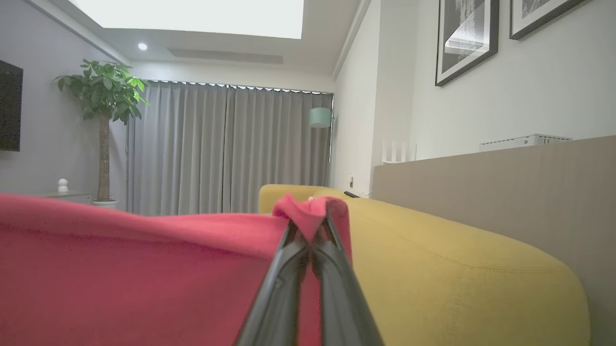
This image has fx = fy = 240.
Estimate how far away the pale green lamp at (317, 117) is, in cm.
299.5
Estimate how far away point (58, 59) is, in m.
2.20
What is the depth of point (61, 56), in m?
2.23
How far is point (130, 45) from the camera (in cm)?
293.2
